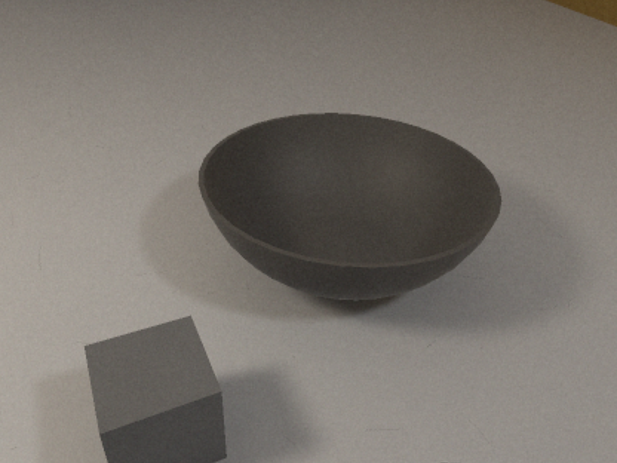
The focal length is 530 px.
nearest pick (the spot at pixel x=187, y=146, the bowl at x=349, y=202): bowl at x=349, y=202
the spot at pixel x=263, y=58 range from camera (metres): 0.660
the spot at pixel x=502, y=40 camera depth (metres): 0.782
farther object (the block at x=156, y=404 | the spot at pixel x=292, y=95): spot at pixel x=292, y=95
the bowl at x=349, y=202 to the block at x=156, y=404 dist (metres): 0.220
estimated depth of the spot at pixel x=113, y=215 (metres): 0.370
direct distance the spot at pixel x=292, y=95–the spot at pixel x=113, y=215 (metres): 0.264
depth reading for the spot at pixel x=163, y=309 (metres): 0.299
